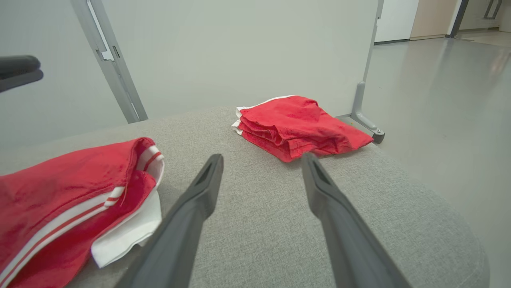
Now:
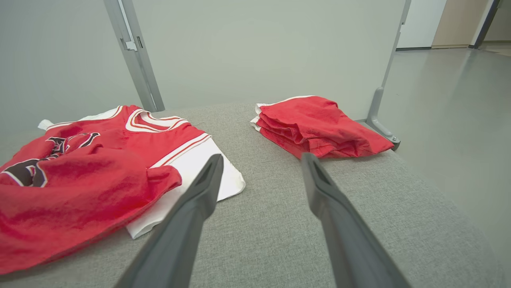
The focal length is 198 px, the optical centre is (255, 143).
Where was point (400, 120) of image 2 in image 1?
[384, 112]
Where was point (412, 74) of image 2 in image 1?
[393, 66]
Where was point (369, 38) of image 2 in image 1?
[346, 34]
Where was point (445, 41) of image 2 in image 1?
[422, 33]
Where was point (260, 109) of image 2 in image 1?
[240, 112]
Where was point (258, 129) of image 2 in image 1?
[240, 132]
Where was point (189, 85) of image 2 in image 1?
[171, 91]
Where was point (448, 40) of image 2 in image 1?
[425, 31]
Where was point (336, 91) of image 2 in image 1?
[317, 90]
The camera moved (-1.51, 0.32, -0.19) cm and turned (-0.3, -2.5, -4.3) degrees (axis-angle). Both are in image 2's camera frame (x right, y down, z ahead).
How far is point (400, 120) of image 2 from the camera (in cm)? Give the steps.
Match in image 1: (384, 112)
Lens distortion: small
Without the rotation = (384, 112) rotated by (0.3, 2.5, 4.3) degrees = (399, 120)
Shift in x = 399 − 400 = -1 px, too small to triangulate
Depth ≈ 146.9 cm
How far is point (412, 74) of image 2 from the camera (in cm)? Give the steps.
Match in image 1: (393, 66)
Lens distortion: small
Without the rotation = (393, 66) rotated by (0.3, 2.5, 4.3) degrees = (412, 74)
Shift in x = 412 − 412 = 0 px, too small to triangulate
Depth ≈ 224.5 cm
